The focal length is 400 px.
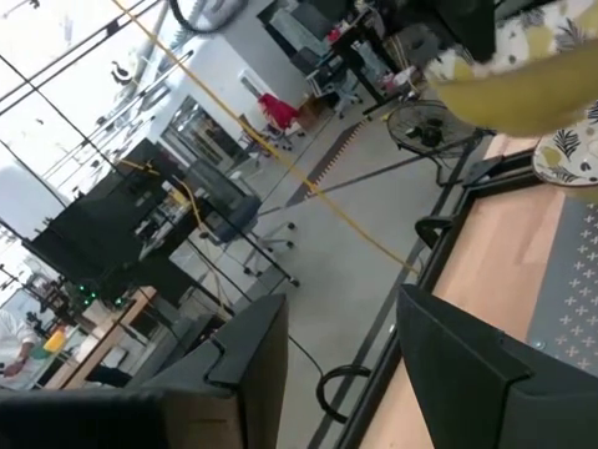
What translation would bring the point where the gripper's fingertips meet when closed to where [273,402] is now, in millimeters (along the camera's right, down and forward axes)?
(-16, 17, -26)

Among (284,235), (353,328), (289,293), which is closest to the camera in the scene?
(353,328)

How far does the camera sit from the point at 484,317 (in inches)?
19.64

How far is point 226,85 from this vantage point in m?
5.201

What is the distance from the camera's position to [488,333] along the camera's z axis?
2.93 inches

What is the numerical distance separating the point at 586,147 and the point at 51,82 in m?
4.208

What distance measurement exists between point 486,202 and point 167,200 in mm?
2431

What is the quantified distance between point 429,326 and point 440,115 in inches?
99.44

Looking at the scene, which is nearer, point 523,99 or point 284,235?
point 523,99

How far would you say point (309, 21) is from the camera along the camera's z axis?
14.774 ft

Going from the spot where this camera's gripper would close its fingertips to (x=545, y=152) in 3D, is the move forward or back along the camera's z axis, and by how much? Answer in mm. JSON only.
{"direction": "forward", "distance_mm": 217}

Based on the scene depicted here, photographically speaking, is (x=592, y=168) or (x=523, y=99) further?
(x=592, y=168)

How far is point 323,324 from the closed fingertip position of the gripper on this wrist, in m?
2.432

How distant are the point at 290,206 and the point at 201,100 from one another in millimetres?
1541

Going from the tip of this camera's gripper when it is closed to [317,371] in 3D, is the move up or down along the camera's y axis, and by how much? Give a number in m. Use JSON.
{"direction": "down", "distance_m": 0.773}

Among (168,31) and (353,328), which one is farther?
(168,31)

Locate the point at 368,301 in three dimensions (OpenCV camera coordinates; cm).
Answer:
(39.8, 44.1, 231.3)

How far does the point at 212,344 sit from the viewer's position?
73 millimetres

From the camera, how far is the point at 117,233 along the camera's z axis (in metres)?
2.705

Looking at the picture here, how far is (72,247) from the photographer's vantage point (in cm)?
264.4

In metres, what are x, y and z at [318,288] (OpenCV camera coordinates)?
(0.137, 0.454, 2.852)

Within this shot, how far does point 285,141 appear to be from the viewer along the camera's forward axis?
5457 millimetres

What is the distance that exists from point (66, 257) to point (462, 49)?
9.461ft

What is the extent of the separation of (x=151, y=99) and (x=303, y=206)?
192.4cm

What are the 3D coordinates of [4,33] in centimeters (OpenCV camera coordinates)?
(-244.1, -158.4, 333.5)

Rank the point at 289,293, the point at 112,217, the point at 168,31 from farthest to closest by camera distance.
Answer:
the point at 168,31
the point at 289,293
the point at 112,217

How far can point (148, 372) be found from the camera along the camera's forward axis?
8.181ft
